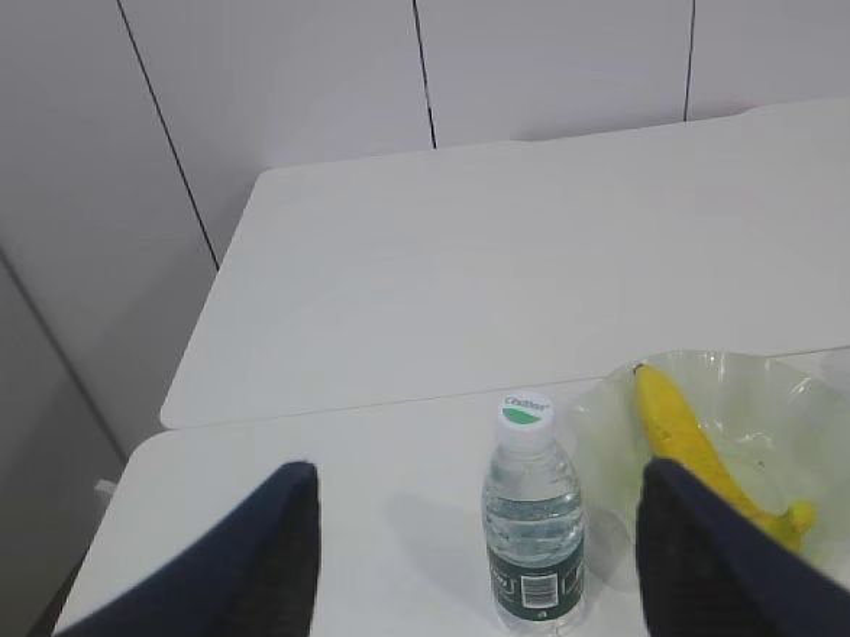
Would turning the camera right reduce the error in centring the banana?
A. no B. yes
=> B.
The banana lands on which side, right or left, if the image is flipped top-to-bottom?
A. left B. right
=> B.
